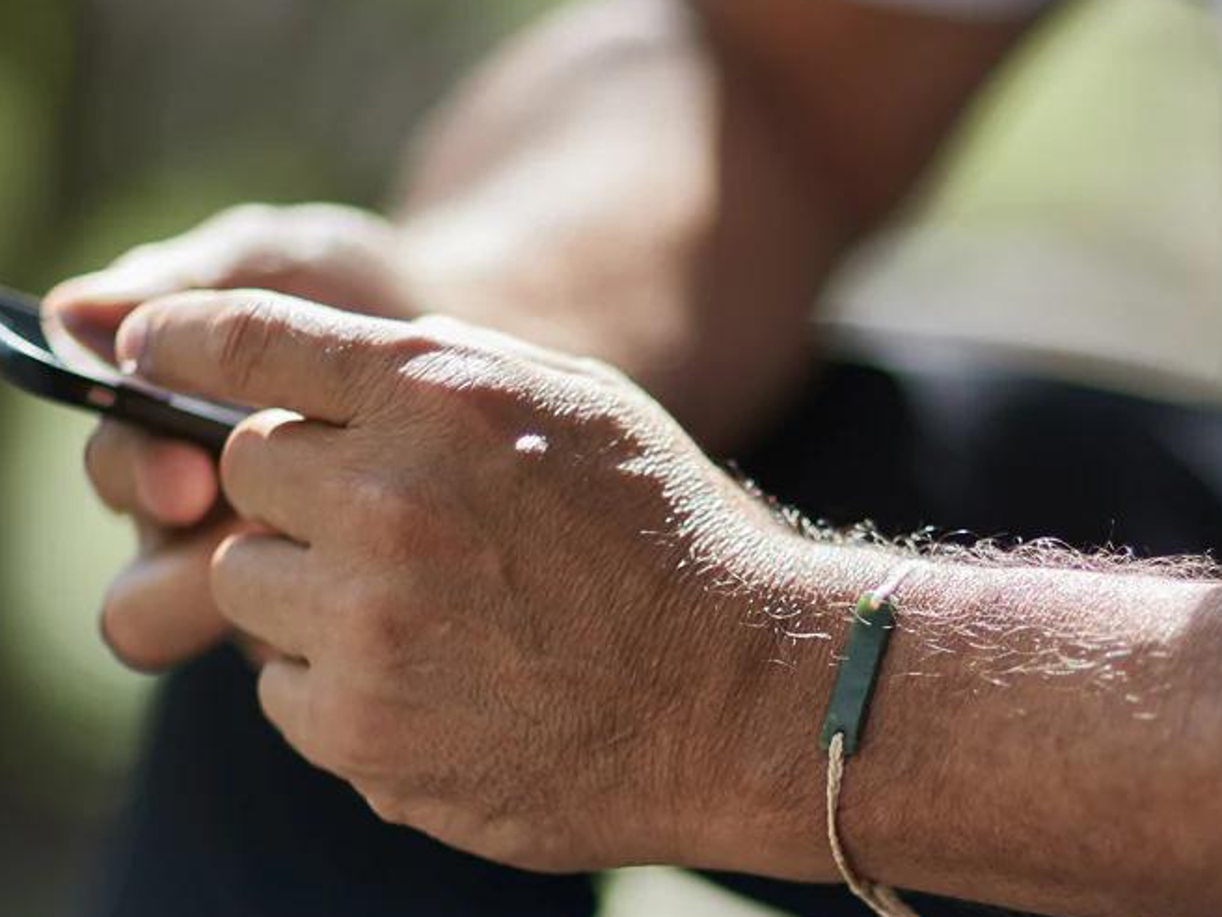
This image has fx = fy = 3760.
width of the dark green metal tag?
Answer: 0.3 inches
What depth would a depth sensor at the camera report for the corded bracelet?
Answer: 27.2 inches
What is the distance between the dark green metal tag at (x=857, y=671) and the corded bracelet at (x=842, y=748), measured point to point?
Answer: 0.6 inches
What's the biggest dimension of the dark green metal tag?
Answer: 1.2 inches
Tell me the distance from the camera to the dark green metal tag.
Answer: 27.2 inches
